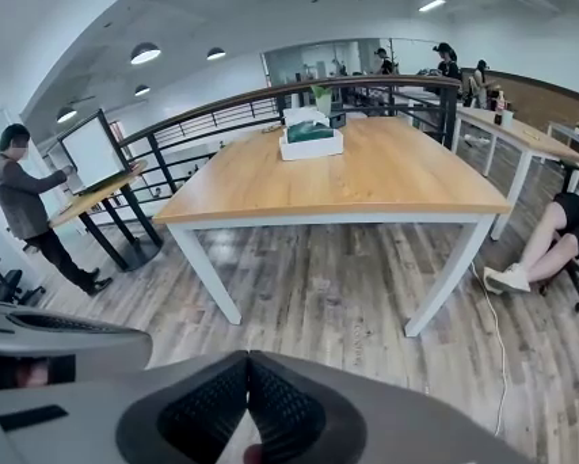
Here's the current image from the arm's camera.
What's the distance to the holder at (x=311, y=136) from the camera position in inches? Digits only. 26.9
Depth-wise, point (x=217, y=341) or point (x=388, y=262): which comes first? point (x=217, y=341)
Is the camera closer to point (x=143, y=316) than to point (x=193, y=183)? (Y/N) N
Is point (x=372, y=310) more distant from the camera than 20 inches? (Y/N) Y
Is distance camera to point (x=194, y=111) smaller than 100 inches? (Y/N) Y
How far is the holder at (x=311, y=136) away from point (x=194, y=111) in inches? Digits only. 52.0
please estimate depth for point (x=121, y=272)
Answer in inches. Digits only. 58.1
